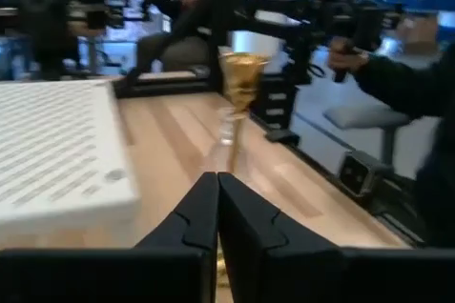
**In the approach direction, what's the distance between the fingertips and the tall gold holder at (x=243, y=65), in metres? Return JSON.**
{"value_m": 0.127}

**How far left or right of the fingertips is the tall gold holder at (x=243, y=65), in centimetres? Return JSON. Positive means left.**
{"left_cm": -2.7}

